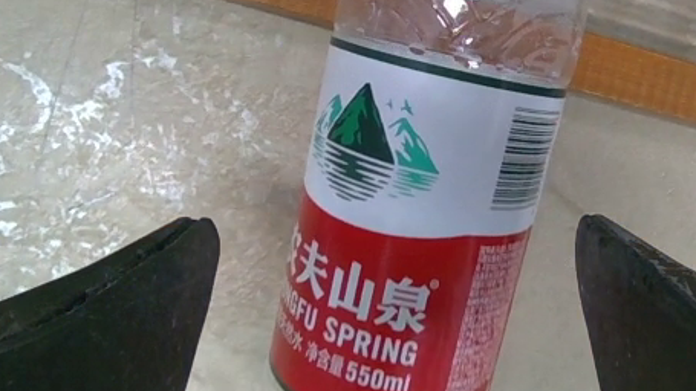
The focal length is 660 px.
Measure how far the red-capped bottle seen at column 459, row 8 is from the gripper's fingertips. Answer in mm. My estimate: 52 millimeters.
